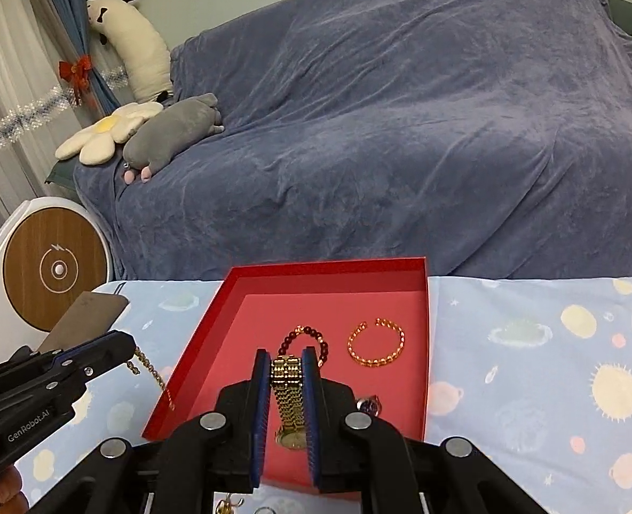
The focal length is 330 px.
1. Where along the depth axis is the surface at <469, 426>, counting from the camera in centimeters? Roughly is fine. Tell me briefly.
23 cm, roughly.
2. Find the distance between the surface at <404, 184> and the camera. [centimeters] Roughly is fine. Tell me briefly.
Looks like 73 cm.
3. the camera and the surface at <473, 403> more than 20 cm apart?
Yes.
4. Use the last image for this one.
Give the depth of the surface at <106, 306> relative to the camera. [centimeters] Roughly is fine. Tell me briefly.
Close to 48 cm.
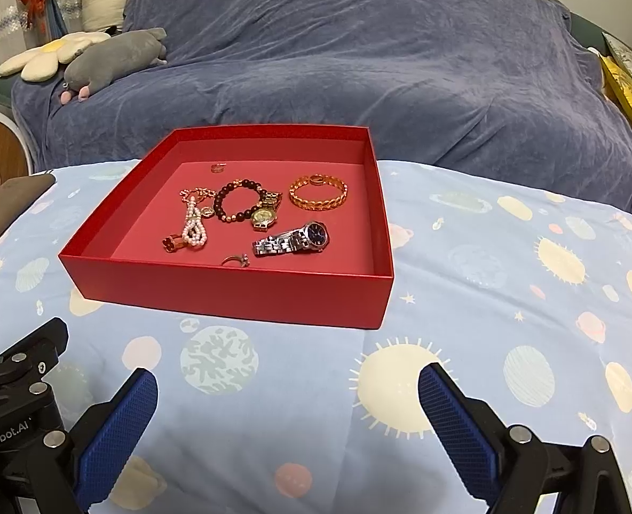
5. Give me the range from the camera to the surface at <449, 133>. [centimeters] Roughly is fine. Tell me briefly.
I'd estimate 72 cm.
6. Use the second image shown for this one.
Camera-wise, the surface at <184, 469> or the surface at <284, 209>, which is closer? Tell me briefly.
The surface at <184, 469> is nearer.
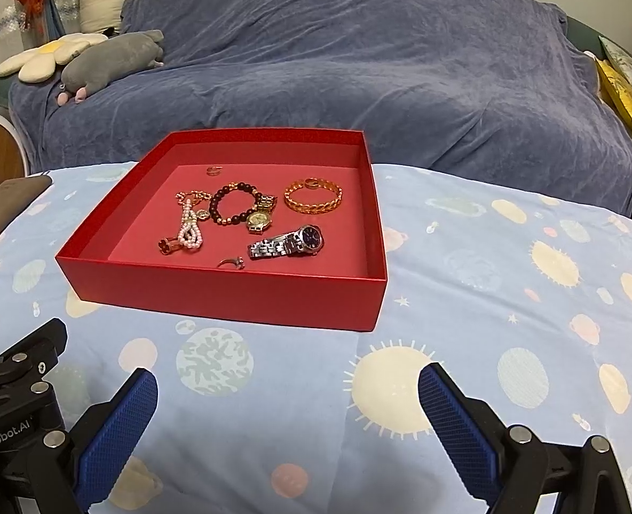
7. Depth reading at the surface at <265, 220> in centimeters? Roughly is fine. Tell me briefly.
The surface at <265, 220> sits about 30 cm away.
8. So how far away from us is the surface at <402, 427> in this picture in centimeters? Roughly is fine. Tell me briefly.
17 cm from the camera.
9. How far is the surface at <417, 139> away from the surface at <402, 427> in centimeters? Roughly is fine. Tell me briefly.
Roughly 72 cm.
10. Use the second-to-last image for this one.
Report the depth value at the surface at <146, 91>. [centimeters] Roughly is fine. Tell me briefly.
I'd estimate 78 cm.
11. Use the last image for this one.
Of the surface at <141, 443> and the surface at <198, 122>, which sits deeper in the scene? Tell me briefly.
The surface at <198, 122> lies farther out.
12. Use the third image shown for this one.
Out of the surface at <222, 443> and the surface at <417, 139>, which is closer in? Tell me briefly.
Looks like the surface at <222, 443>.
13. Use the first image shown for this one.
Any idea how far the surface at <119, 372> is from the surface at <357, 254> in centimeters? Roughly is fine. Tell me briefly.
I get 63 cm.
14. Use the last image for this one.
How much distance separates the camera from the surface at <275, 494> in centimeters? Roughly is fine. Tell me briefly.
About 14 cm from the camera.
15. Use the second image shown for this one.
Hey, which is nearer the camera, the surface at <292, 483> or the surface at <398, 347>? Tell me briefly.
The surface at <292, 483> is the nearer one.
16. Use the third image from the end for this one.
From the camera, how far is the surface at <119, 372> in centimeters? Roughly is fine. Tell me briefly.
It's 37 cm away.
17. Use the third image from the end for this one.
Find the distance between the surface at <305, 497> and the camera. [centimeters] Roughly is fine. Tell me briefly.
22 cm.
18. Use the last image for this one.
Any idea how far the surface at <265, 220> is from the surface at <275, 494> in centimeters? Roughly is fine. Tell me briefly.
Somewhere around 22 cm.
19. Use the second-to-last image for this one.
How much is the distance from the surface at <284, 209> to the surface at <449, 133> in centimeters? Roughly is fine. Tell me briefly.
About 60 cm.
